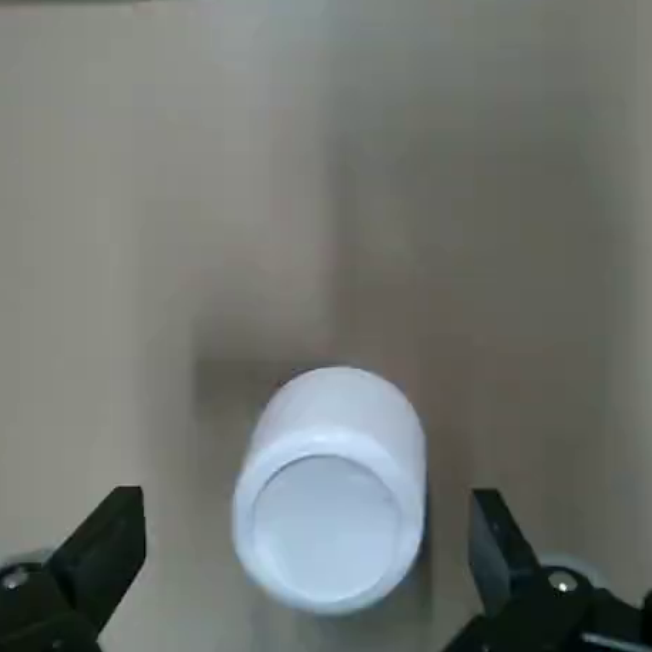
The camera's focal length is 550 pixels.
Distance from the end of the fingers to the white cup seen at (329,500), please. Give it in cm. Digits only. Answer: 0.6
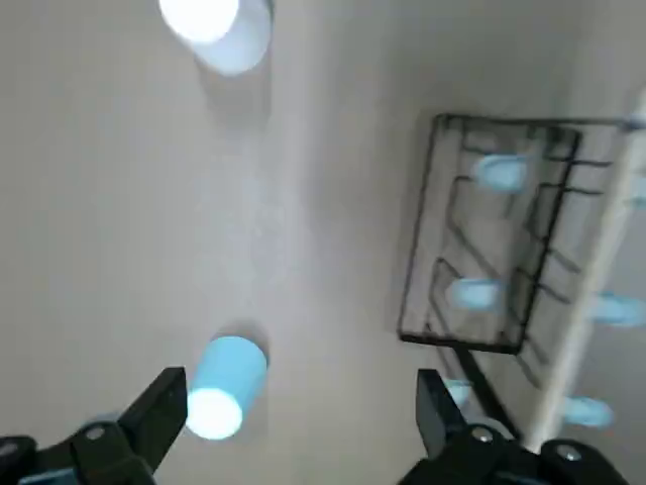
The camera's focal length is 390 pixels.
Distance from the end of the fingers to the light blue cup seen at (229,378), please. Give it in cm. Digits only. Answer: 23.5
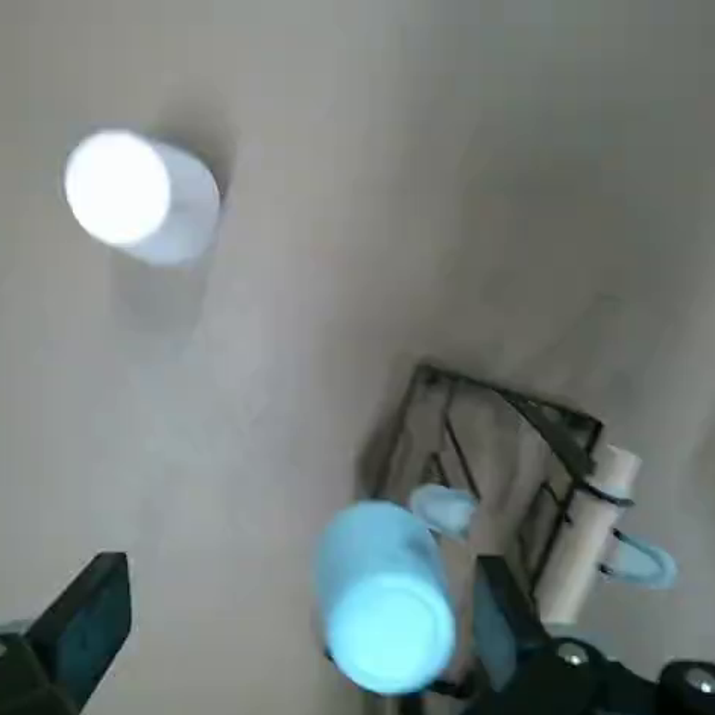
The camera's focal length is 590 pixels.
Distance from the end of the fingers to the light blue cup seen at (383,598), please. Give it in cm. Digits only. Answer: 4.5
